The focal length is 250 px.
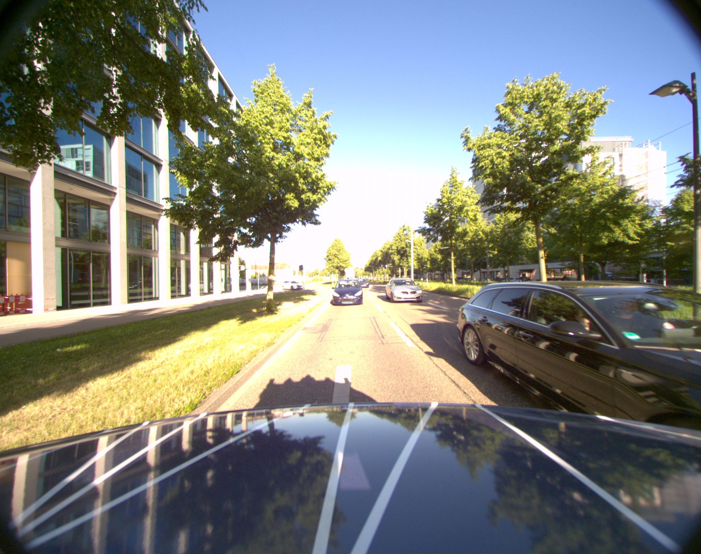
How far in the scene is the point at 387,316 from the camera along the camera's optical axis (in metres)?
10.1

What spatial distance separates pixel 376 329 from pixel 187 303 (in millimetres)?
15516

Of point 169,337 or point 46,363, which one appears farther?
point 169,337

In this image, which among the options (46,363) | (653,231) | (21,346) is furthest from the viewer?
(653,231)

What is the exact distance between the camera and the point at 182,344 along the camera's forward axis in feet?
20.6

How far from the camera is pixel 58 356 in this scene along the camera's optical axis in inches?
210

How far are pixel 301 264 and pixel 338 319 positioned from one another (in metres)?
17.2

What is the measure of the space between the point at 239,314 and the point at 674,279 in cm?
6891

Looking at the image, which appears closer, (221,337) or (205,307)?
(221,337)

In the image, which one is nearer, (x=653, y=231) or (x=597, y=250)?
(x=653, y=231)

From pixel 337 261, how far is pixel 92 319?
41424 mm

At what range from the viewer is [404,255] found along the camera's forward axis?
134ft

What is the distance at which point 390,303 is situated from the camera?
1519cm

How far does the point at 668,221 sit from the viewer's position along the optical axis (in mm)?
22011

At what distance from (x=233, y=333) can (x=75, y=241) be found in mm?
15248

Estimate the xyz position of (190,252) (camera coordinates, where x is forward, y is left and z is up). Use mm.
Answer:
(22656, 14824, 2468)

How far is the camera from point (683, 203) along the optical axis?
67.5 feet

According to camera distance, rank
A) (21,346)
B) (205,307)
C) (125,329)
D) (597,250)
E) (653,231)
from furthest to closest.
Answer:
(597,250) > (653,231) > (205,307) > (125,329) > (21,346)

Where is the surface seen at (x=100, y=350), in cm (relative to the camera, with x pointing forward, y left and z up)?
(587, 599, -169)

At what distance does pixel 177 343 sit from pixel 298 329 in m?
3.16

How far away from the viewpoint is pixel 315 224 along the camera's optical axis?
1395 cm

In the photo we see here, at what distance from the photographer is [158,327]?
8.49 metres

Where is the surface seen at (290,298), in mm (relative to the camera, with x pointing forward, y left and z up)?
(19525, 4843, -1463)
